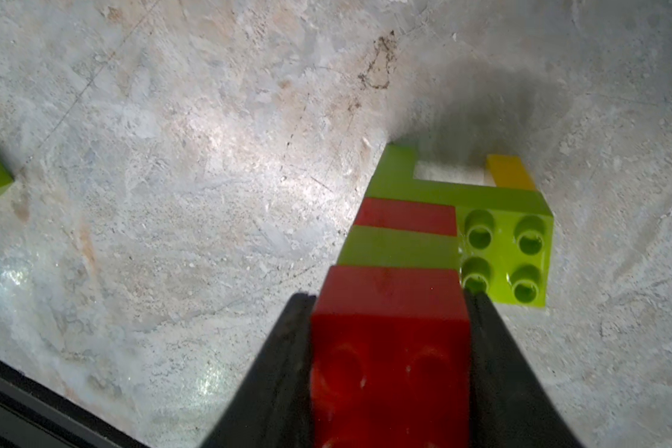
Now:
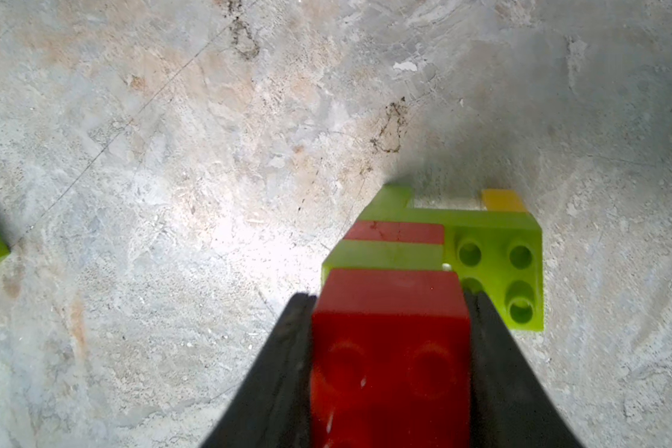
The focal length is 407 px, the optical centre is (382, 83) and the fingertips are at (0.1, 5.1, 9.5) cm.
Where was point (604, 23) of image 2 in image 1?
out of view
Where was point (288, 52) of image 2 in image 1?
out of view
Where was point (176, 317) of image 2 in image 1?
[176, 240]
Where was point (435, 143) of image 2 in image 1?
[426, 79]
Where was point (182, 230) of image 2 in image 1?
[175, 162]
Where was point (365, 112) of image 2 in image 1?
[352, 46]
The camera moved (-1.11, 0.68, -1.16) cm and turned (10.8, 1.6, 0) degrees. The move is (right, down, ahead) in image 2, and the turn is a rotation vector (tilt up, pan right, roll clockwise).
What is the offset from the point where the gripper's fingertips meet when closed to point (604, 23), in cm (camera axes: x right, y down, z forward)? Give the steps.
Match in image 1: out of view, so can't triangulate
Estimated depth: about 19.3 cm
Right of the camera: about 10.5 cm
Down from the camera: about -2.6 cm
From the fingertips = (right, down, depth) - fingertips = (10.5, -2.6, 19.3) - (0.1, 5.1, 9.5) = (10.4, -7.7, 9.8) cm
Between the fingers? no
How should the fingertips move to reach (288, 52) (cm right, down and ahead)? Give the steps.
Match in image 1: out of view, so can't triangulate
Estimated depth: about 20.5 cm
Right of the camera = (x - centre x) * depth / focal length = (288 - 382) * 20.5 / 407 = -4.7 cm
Down from the camera = (y - centre y) * depth / focal length = (52 - 83) * 20.5 / 407 = -1.6 cm
From the fingertips = (right, down, depth) - fingertips = (-4.7, -1.6, 20.5) - (0.1, 5.1, 9.5) = (-4.8, -6.7, 11.0) cm
Between the fingers? no
